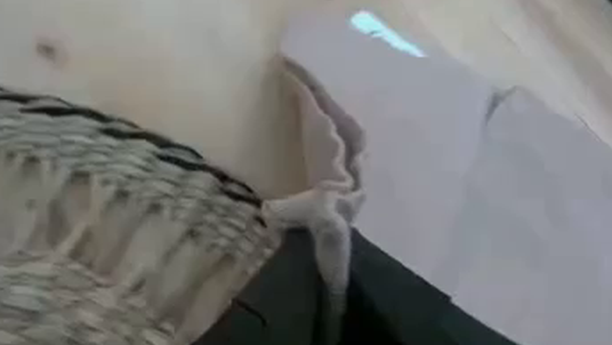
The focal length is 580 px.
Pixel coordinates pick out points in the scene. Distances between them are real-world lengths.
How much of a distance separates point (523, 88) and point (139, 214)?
0.709ft

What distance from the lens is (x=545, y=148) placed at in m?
0.305

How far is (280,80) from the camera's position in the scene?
0.881 feet

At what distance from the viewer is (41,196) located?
0.686 feet

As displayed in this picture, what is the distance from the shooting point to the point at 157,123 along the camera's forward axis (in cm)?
23.9

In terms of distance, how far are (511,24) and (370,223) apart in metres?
0.166

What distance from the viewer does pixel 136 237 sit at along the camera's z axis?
0.214 m

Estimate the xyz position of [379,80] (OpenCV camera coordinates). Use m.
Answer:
(0.036, -0.046, 0.288)

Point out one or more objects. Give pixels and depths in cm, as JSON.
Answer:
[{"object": "napkin", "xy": [527, 210], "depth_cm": 28.3}]

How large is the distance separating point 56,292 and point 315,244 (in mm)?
135

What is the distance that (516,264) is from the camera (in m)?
0.267

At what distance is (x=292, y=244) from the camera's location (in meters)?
0.096

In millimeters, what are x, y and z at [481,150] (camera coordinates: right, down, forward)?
(85, -11, 290)

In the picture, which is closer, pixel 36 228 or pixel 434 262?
pixel 36 228

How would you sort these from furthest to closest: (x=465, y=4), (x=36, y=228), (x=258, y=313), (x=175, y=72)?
(x=465, y=4) → (x=175, y=72) → (x=36, y=228) → (x=258, y=313)

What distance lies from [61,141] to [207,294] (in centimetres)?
8.3

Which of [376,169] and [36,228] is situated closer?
[36,228]

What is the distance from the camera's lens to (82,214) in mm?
211
